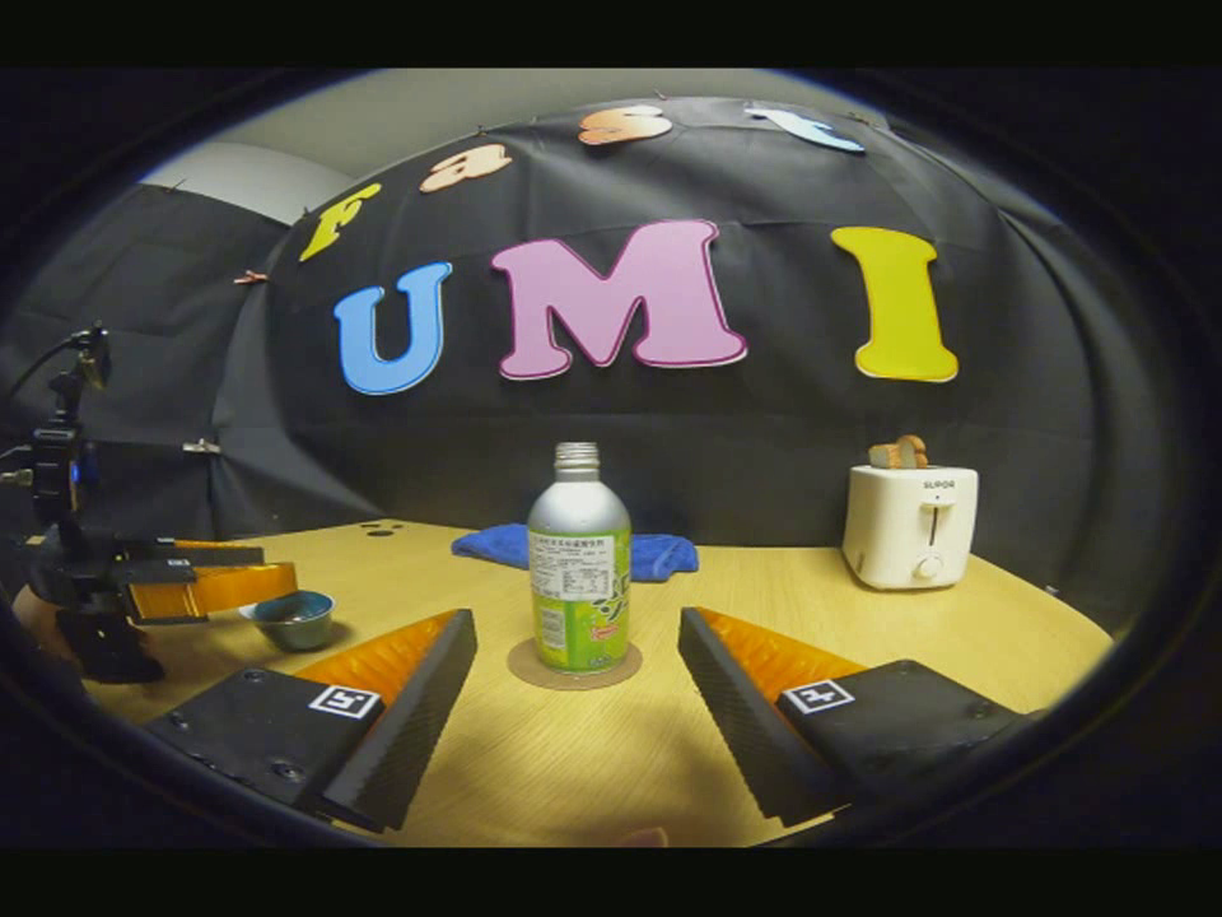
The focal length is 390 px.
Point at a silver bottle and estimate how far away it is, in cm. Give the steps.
Position in the image: (578, 524)
Edges: (530, 557), (629, 557)
Size in pixels = 629 - 530 = 99 px
True size ≈ 5.8 cm
Depth = focal length · true size / size in pixels = 390 · 5.8 / 99 = 22.8 cm
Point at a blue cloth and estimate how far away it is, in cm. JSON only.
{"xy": [663, 552], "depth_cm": 45.5}
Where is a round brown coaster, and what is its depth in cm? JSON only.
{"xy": [527, 666], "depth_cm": 23.8}
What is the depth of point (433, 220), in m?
0.497
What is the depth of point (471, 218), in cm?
47.9
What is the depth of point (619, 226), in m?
0.422
